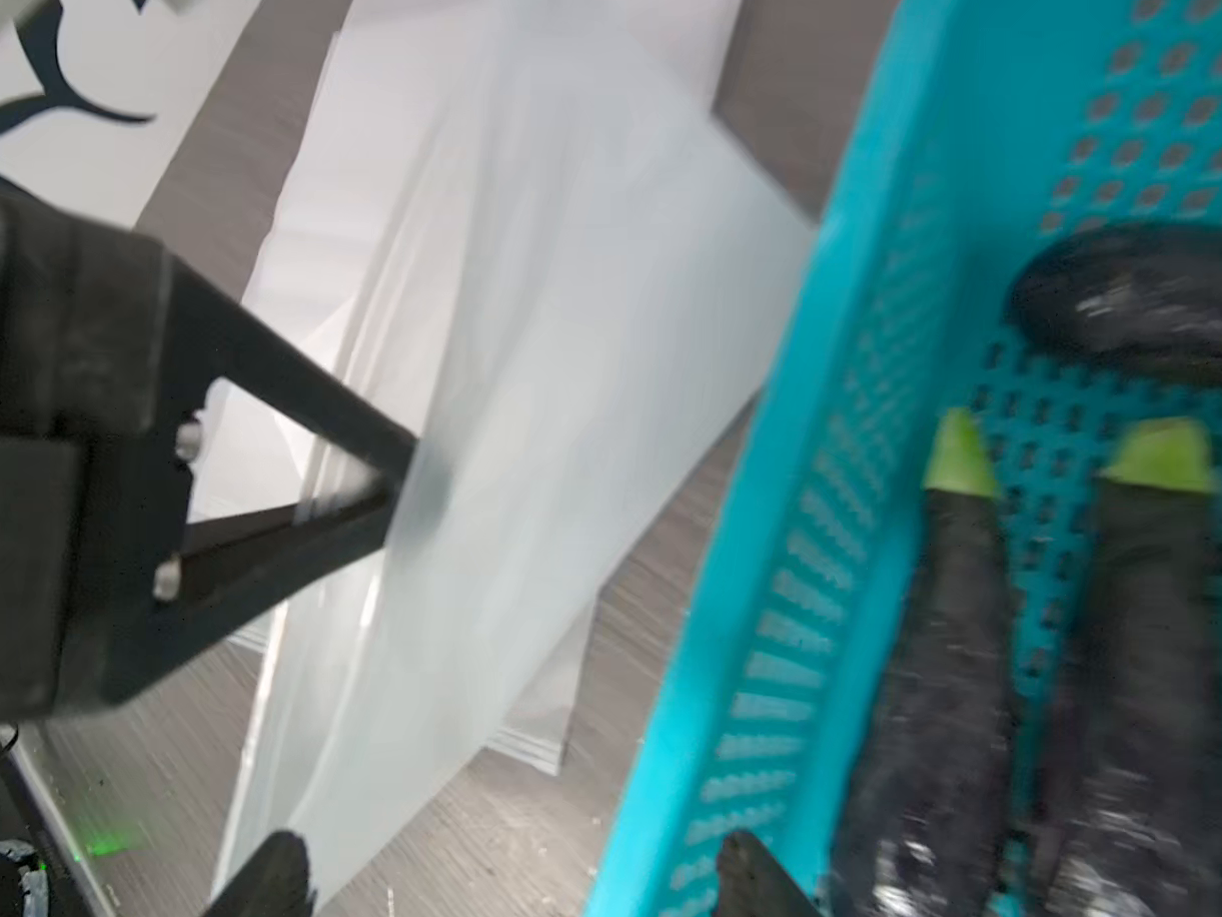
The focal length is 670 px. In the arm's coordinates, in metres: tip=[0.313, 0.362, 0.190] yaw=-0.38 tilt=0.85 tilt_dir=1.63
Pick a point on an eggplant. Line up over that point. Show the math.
Eggplant: pixel (926, 803)
Spot straight below the gripper: (658, 796)
Error right in the image: about 0.057 m
Error up in the image: about -0.005 m
Image right, in the arm's axes = (cos(yaw), sin(yaw)) = (cos(-0.38), sin(-0.38)) = (0.929, -0.371)
Image up, in the arm's axes = (-sin(yaw), cos(yaw)) = (0.371, 0.929)
Move = error right * image right + error up * image up = 0.057 * (0.929, -0.371) + (-0.005) * (0.371, 0.929) = (0.051, -0.026) m
Target = tip + move = (0.313, 0.362) + (0.051, -0.026) = (0.364, 0.336) m
Length of the move = sqrt(0.051^2 + (-0.026)^2) = 0.057 m
Lined up already (within 0.02 m)? 0.057 >= 0.02, so no
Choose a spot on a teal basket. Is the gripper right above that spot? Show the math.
Teal basket: pixel (1213, 48)
Spot straight below the gripper: (658, 796)
Error right in the image: about 0.140 m
Error up in the image: about 0.165 m
Image right, in the arm's axes = (cos(yaw), sin(yaw)) = (cos(-0.38), sin(-0.38)) = (0.929, -0.371)
Image up, in the arm's axes = (-sin(yaw), cos(yaw)) = (0.371, 0.929)
Move = error right * image right + error up * image up = 0.140 * (0.929, -0.371) + 0.165 * (0.371, 0.929) = (0.191, 0.101) m
Target = tip + move = (0.313, 0.362) + (0.191, 0.101) = (0.504, 0.463) m
Length of the move = sqrt(0.191^2 + 0.101^2) = 0.216 m
Lined up (within 0.02 m)? 0.216 >= 0.02, so no
